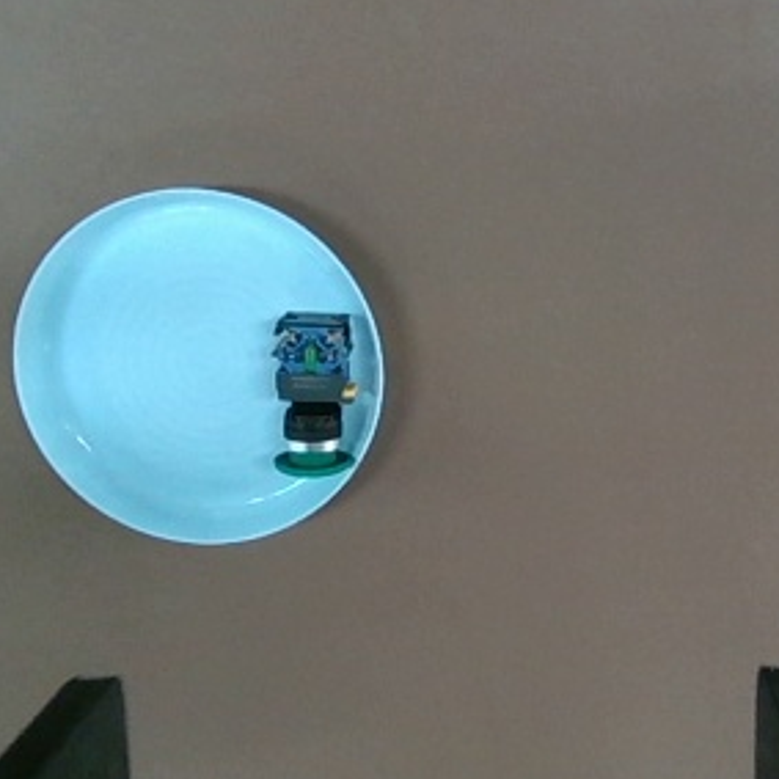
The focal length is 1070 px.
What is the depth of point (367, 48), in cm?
51.7
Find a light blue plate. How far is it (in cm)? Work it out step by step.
Location: (141, 356)
Opposite edges: (17, 321), (377, 411)
Span in pixels = sqrt((377 - 17)^2 + (411 - 321)^2) = 371 px
Real span: about 18.5 cm
Depth = focal length * real span / span in pixels = 1070 * 18.5 / 371 = 53.4 cm
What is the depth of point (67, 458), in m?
0.546
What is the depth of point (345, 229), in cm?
53.5
